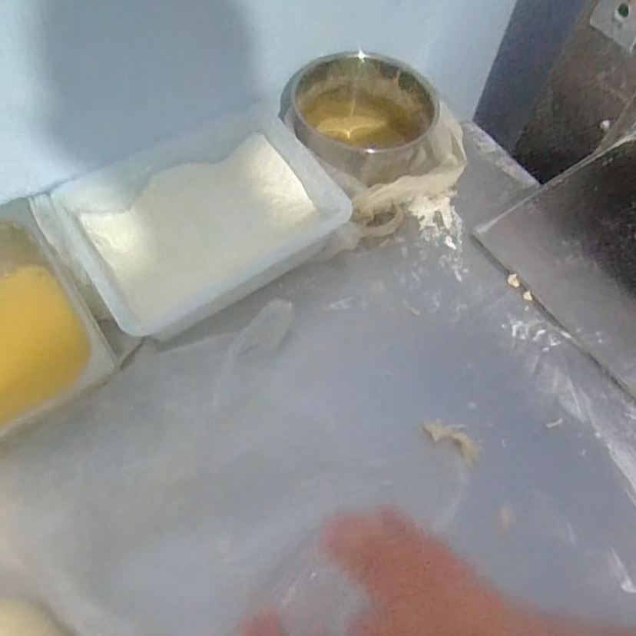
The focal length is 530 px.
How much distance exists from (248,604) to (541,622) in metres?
0.29

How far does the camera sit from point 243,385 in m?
0.61

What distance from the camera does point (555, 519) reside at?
0.59 m

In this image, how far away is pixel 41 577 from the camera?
500mm

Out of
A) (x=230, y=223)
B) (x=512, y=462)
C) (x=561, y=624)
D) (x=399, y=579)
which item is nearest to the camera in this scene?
(x=561, y=624)

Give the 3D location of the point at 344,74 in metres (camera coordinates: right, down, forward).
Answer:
(0.039, -0.358, 0.771)

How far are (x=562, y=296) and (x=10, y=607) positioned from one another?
72.2 centimetres

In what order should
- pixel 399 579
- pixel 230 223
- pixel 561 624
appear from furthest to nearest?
1. pixel 230 223
2. pixel 399 579
3. pixel 561 624

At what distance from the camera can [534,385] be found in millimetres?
654

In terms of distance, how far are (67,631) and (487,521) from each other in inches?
17.05

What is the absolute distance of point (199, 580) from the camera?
538mm

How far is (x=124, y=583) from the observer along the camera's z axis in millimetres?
516

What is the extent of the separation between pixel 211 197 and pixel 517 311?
1.455 ft

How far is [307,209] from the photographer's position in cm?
69.0

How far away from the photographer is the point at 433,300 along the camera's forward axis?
0.70 m

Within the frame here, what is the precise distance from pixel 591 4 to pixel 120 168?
2.194 ft

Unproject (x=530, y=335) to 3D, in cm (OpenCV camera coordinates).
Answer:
(27.8, 2.3, 68.8)

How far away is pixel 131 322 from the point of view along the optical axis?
59.0 centimetres

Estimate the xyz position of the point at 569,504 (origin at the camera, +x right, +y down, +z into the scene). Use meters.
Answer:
(0.285, 0.211, 0.594)

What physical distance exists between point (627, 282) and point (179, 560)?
672 millimetres

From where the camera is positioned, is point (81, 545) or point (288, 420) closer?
point (81, 545)

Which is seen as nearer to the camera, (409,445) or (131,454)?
(131,454)

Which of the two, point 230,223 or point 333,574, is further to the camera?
point 230,223
